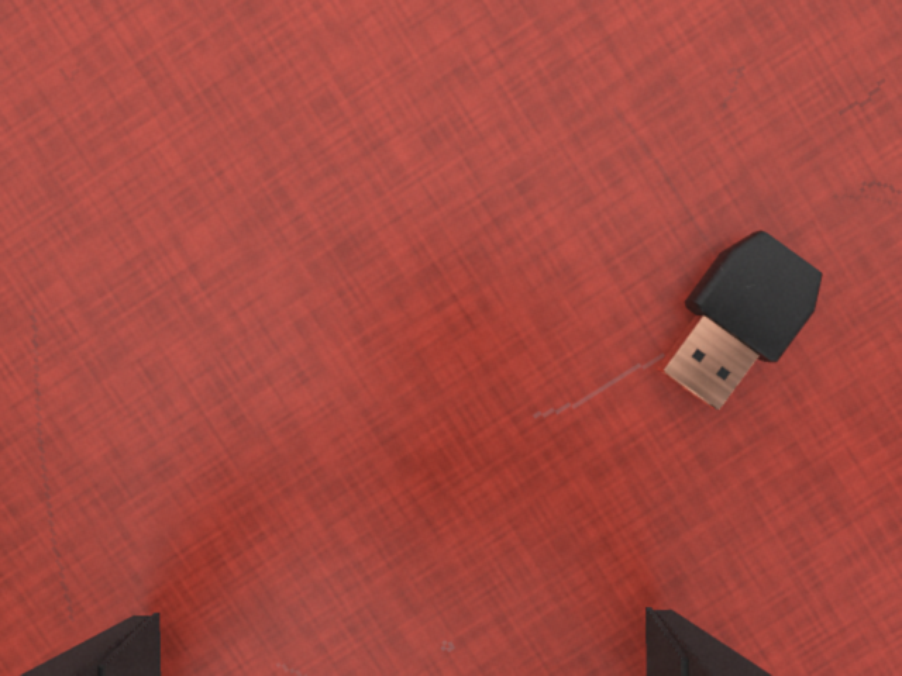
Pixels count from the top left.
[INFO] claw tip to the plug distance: 8.5 cm
